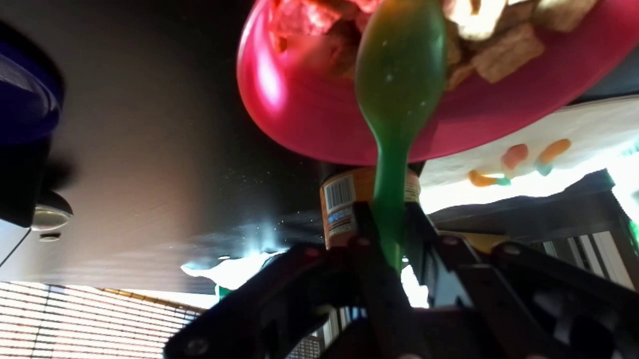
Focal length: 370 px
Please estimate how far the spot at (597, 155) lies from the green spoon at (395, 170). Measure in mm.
249

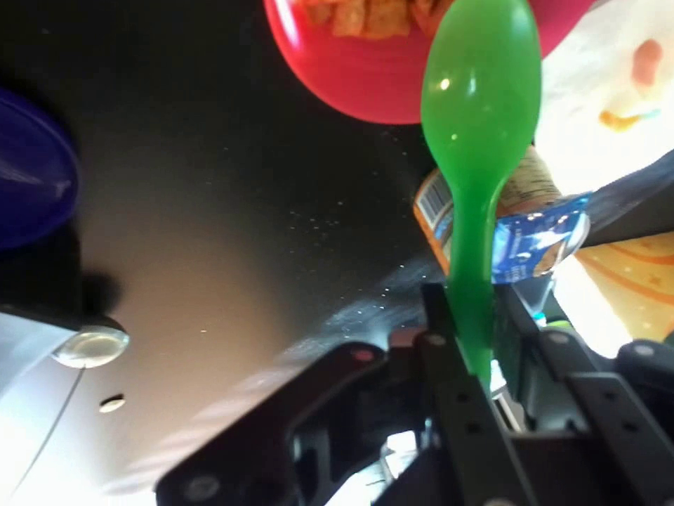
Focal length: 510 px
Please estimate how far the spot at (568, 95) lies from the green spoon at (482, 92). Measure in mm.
174

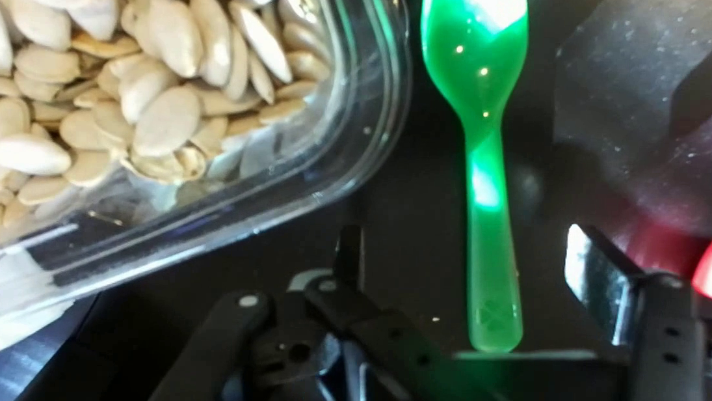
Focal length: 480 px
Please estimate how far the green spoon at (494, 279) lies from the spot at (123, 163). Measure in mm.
132

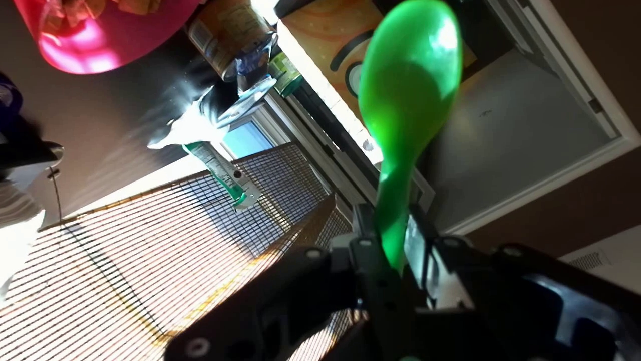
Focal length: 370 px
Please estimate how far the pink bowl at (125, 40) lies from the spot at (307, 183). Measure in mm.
2368

